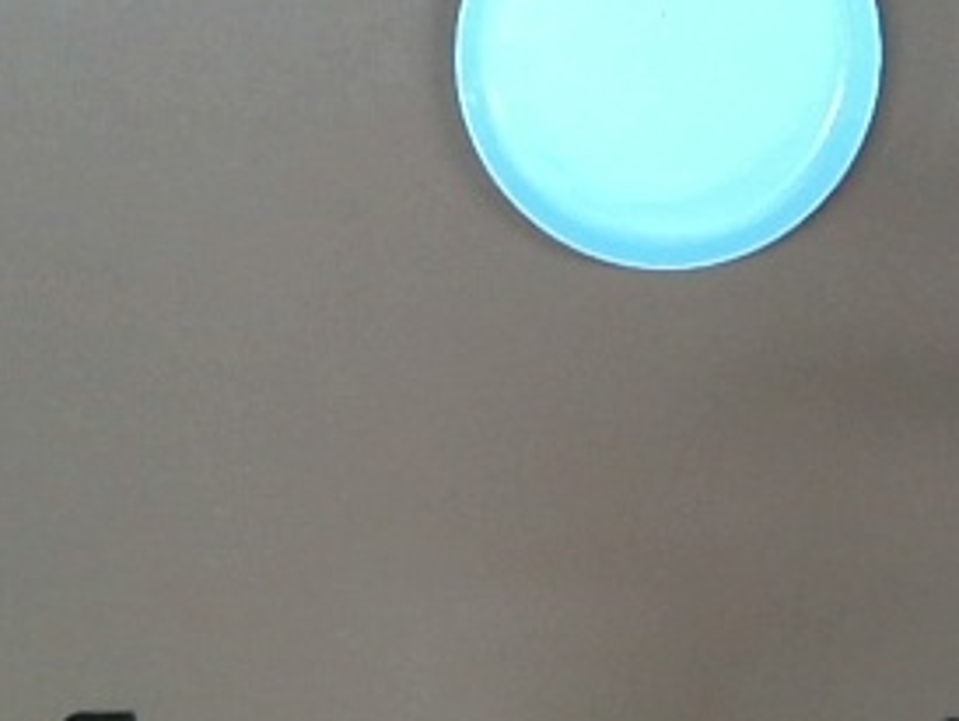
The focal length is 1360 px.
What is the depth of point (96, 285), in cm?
63.3
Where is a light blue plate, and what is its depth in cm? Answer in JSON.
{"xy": [670, 50], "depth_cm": 60.5}
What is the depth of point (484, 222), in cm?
62.7
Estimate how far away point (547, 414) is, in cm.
64.5
